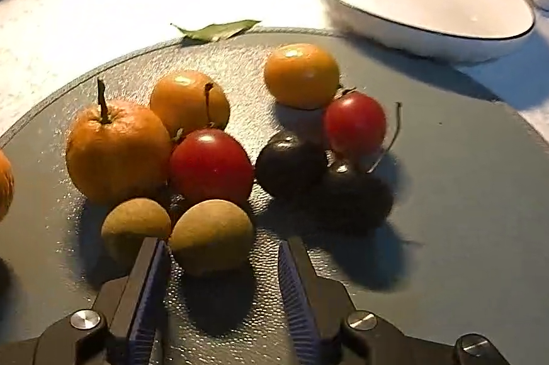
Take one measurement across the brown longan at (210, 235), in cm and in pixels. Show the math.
Real size ≈ 2.4 cm
Opposite edges: (204, 201), (218, 271)
Size in pixels = √((218 - 204)² + (271 - 201)²) = 71 px
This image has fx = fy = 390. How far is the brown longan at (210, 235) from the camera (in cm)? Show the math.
Distance = focal length · real size / size in pixels = 390 · 2.4 / 71 = 13.2 cm
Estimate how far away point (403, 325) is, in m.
0.109
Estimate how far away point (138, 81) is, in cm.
22.2
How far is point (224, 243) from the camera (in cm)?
12.1
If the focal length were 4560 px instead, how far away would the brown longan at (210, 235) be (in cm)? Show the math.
Distance = focal length · real size / size in pixels = 4560 · 2.4 / 71 = 154.1 cm
